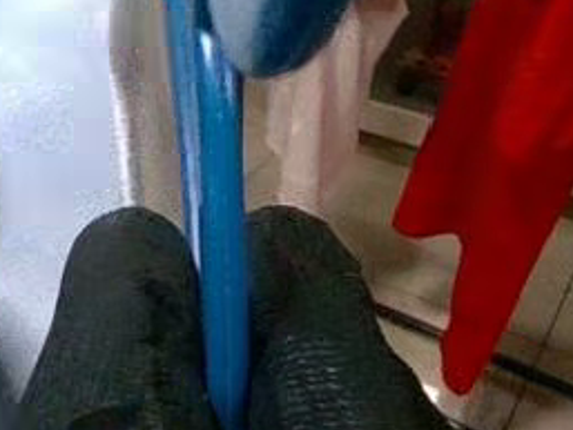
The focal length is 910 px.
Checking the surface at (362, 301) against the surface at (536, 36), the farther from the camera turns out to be the surface at (536, 36).
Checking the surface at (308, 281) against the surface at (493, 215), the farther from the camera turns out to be the surface at (493, 215).
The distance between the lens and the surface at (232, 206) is 7.2 centimetres.
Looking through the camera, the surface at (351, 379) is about 6.8 centimetres away.
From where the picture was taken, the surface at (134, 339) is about 6.7 centimetres away.
